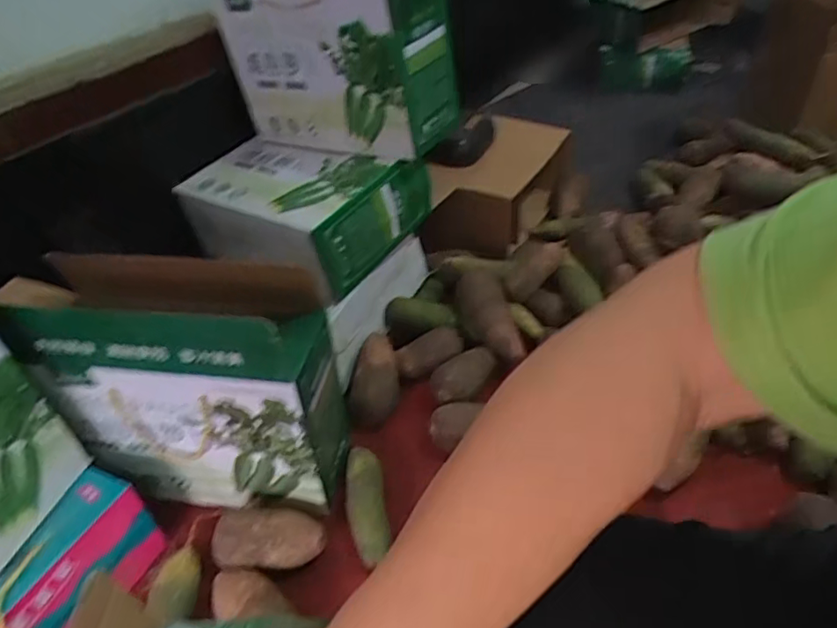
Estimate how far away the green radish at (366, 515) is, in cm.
79.0
